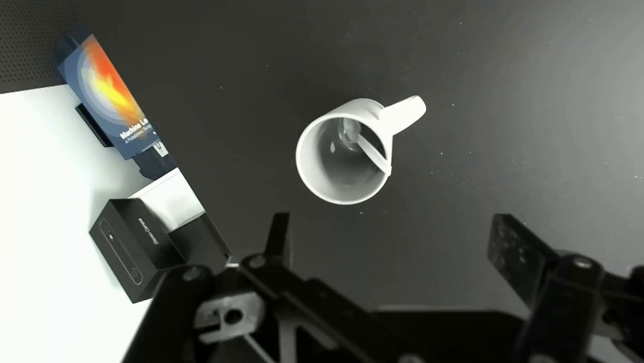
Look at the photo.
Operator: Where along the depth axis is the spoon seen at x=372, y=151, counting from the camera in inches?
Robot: 13.4 inches
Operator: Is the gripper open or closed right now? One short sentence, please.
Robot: The gripper is open, with its two fingers spread wide apart.
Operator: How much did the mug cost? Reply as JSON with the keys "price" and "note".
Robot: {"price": null, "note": "The photo doesn't show what the mug cost, so I can't tell."}
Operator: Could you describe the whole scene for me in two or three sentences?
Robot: A white mug with a white utensil inside lies on a dark surface, seen from above. To the left, on a white surface, there is a book with an orange and blue cover and a black box with a camera-like device pictured on it. Black gripper parts reach in along the bottom of the view.
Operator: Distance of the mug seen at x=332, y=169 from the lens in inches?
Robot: 15.6 inches
